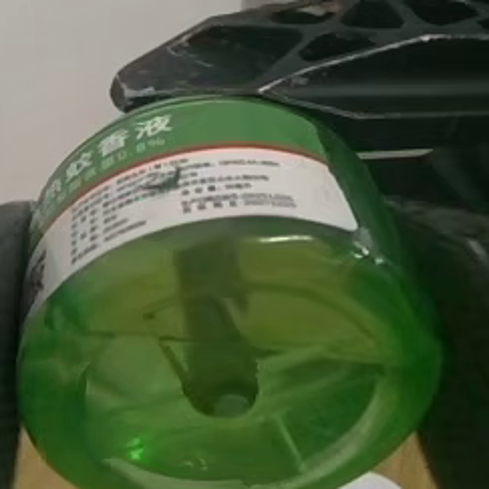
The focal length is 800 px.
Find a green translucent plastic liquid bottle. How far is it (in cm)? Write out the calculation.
Location: (230, 351)
Endpoints: (25, 307), (427, 307)
Apparent size = 427 - 25 = 402 px
Actual size: about 3.8 cm
Distance = focal length * actual size / apparent size = 800 * 3.8 / 402 = 7.6 cm
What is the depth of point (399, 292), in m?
0.072
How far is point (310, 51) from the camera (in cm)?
10.0
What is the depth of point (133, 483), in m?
0.087
